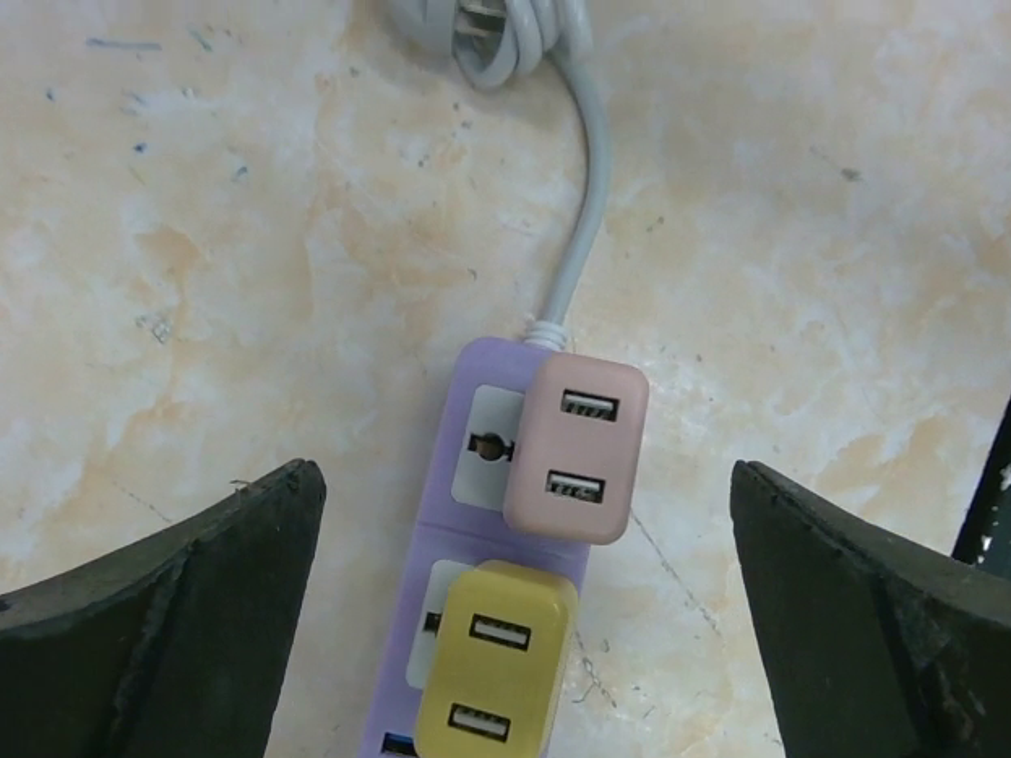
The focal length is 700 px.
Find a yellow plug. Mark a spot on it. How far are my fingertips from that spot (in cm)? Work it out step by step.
Where the fingertips would meet: pixel (524, 480), depth ≈ 14.9 cm
Yellow plug: pixel (490, 693), depth ≈ 14.0 cm
Forward = object depth - fingertip depth = 14.0 - 14.9 = -0.9 cm
Right of the fingertips ≈ -0.7 cm
Down from the fingertips ≈ 4.2 cm
Total distance = √(forward² + right² + down²) = √((-0.9)² + (-0.7)² + 4.2²) = 4.4 cm
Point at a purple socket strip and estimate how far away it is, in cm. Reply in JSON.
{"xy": [463, 534], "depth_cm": 18.9}
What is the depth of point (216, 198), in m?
0.232
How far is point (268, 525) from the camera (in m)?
0.119
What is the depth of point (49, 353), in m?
0.218
